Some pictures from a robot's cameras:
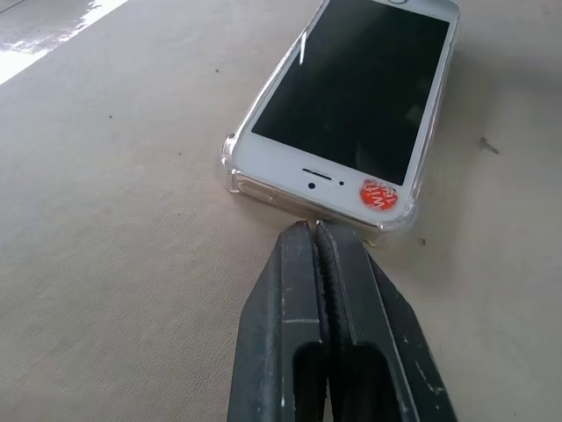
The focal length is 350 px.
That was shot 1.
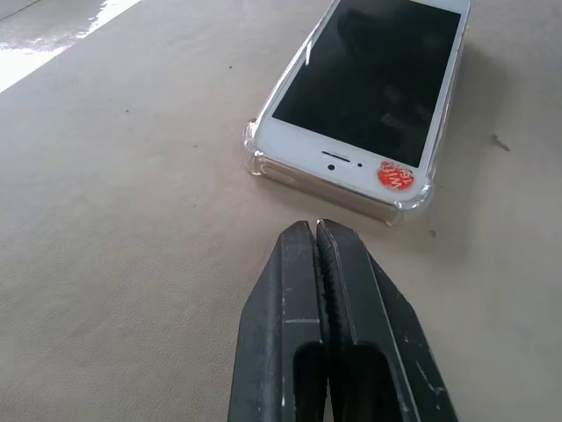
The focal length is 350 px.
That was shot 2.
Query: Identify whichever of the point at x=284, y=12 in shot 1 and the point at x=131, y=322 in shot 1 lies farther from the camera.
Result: The point at x=284, y=12 in shot 1.
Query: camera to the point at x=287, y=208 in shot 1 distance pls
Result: Around 10.5 cm.
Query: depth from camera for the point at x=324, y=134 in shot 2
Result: Around 11.6 cm.
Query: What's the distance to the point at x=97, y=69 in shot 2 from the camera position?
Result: Around 13.9 cm.
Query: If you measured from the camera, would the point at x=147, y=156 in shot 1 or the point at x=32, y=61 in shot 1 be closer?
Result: The point at x=147, y=156 in shot 1.
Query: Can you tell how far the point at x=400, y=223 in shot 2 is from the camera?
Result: Around 11.1 cm.
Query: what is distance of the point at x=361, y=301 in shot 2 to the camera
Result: Around 6.2 cm.
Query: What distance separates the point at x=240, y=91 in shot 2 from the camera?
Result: Around 13.7 cm.
